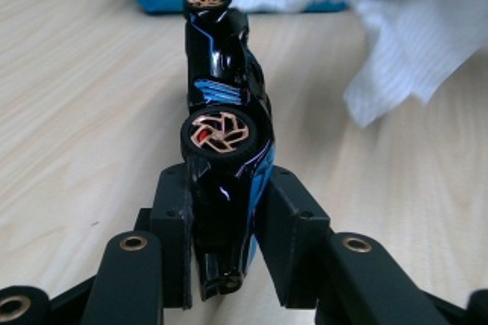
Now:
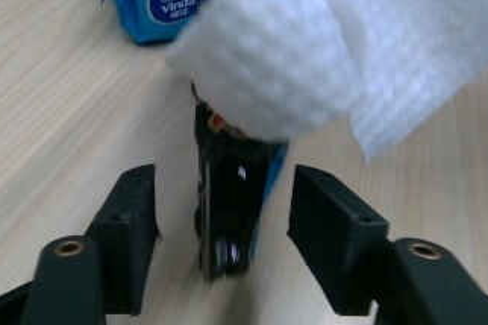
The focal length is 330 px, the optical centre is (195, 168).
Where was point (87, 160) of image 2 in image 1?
[107, 81]
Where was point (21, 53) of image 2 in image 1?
[58, 17]
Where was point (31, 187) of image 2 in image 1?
[66, 94]
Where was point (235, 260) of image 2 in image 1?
moved
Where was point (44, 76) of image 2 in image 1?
[75, 31]
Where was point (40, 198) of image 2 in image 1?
[72, 100]
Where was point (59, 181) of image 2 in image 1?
[87, 92]
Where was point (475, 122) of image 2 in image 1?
hidden
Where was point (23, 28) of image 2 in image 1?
[59, 1]
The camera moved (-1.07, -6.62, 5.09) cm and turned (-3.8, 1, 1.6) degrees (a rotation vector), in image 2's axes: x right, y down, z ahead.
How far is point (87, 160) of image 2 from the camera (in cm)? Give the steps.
In image 1: (107, 81)
Lens distortion: small
Corrected for the turn = (107, 81) rotated by (3.8, -1, -1.6) degrees = (96, 59)
Parallax in y = 59 - 160 = -101 px
Pixels from centre = 59 - 168 = -109 px
Depth = (focal length * move down - pixels from centre * move ahead) / parallax = (330 * (-6.62) - (-109) * 5.09) / (-101) = (-2184.6 - (-554.81)) / (-101) = -1629.79 / (-101) = 16.1 cm
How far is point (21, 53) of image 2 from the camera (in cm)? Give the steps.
In image 1: (58, 17)
Lens distortion: small
Corrected for the turn = (58, 17) rotated by (3.8, -1, -1.6) degrees = (42, -7)
Parallax in y = -7 - 53 = -60 px
Pixels from centre = -7 - 168 = -175 px
Depth = (focal length * move down - pixels from centre * move ahead) / parallax = (330 * (-6.62) - (-175) * 5.09) / (-60) = (-2184.6 - (-890.75)) / (-60) = -1293.85 / (-60) = 21.6 cm
